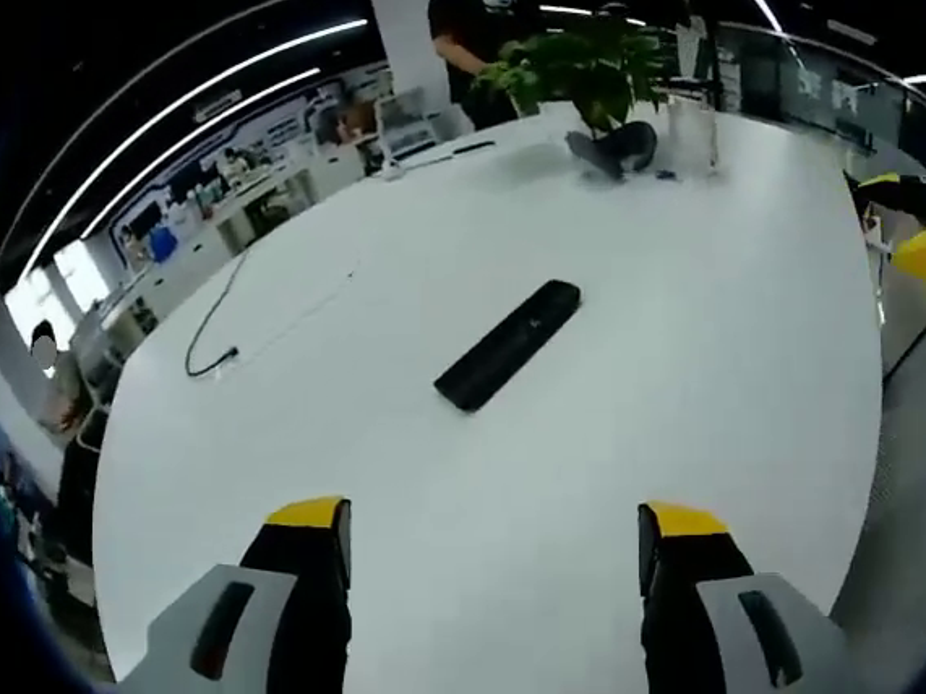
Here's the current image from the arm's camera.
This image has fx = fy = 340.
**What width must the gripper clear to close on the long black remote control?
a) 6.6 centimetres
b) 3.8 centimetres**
b) 3.8 centimetres

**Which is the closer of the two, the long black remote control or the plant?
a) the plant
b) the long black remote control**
b) the long black remote control

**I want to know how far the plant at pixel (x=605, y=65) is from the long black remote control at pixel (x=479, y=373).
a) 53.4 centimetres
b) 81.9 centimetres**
a) 53.4 centimetres

